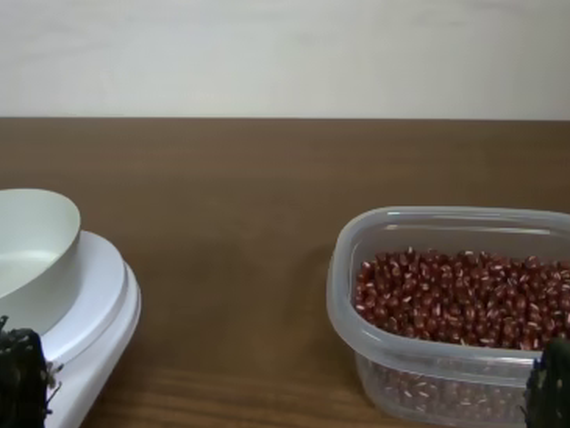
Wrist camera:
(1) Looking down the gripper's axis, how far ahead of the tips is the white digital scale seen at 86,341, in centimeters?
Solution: 15 centimeters
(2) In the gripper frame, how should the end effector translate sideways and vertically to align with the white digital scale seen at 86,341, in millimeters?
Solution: Left by 118 millimeters; down by 131 millimeters
